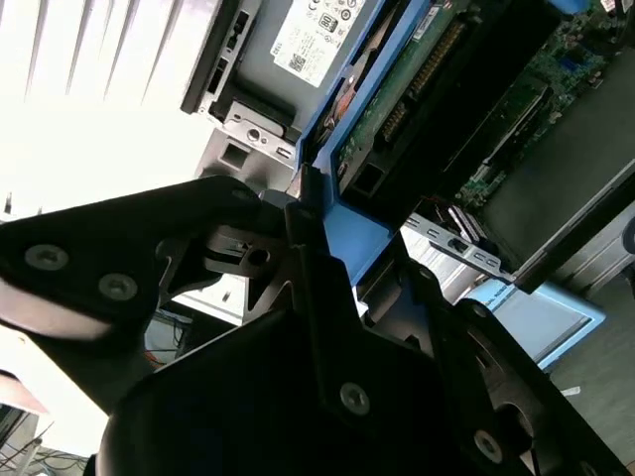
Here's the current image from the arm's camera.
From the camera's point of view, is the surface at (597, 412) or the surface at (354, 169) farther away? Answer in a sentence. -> It would be the surface at (597, 412).
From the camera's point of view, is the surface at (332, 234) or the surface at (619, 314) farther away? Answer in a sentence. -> It would be the surface at (619, 314).
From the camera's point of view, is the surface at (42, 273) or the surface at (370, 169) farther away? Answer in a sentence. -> It would be the surface at (370, 169).
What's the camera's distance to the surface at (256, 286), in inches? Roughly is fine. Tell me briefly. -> Around 4 in.
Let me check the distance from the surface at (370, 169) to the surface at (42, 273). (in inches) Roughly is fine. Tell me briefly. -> Roughly 4 in in a straight line.
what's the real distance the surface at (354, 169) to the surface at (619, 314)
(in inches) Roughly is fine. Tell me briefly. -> Approximately 85 in.
